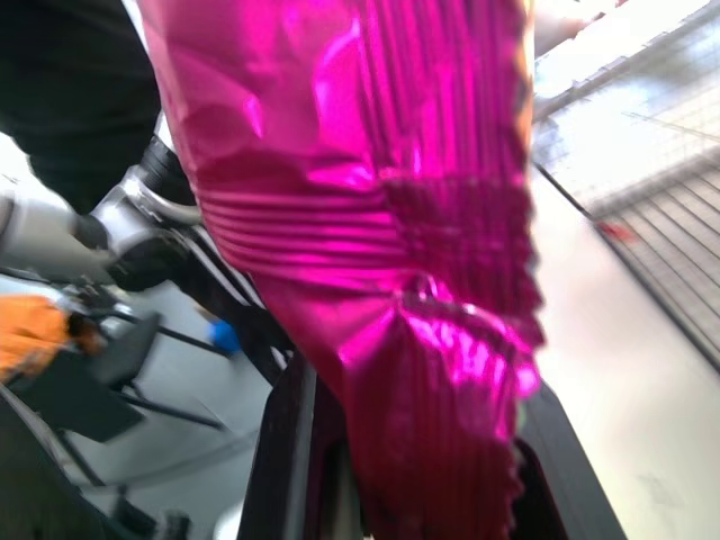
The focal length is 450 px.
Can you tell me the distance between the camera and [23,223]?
29.8 cm

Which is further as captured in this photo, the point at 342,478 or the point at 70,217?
the point at 70,217

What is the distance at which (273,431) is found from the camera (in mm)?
63

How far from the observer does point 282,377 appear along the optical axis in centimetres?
7.0

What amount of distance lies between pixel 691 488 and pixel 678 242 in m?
0.17

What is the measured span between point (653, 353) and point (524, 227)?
0.25 m

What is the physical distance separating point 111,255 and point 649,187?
43.1 centimetres

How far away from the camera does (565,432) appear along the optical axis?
63 millimetres

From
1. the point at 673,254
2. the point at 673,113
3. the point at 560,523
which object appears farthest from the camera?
the point at 673,113

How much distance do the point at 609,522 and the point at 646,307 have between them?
0.877 feet

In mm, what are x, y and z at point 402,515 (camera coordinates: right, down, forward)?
(6, 35, 62)

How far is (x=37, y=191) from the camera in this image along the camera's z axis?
0.32 metres

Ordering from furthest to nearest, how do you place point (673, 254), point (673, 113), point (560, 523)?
point (673, 113) > point (673, 254) > point (560, 523)

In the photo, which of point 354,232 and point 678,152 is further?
point 678,152

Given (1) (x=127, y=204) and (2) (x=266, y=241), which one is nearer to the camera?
(2) (x=266, y=241)

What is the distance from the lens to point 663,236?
1.024 ft

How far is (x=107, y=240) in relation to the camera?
34.0 cm

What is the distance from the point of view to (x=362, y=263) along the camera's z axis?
0.06 meters

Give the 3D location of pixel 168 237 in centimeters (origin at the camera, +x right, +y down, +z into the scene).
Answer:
(-15.7, -2.7, 36.8)

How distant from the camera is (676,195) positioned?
0.33 meters

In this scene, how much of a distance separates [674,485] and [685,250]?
163 mm

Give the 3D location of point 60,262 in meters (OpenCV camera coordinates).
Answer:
(-0.218, -0.005, 0.321)

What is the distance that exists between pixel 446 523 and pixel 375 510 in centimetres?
1.0
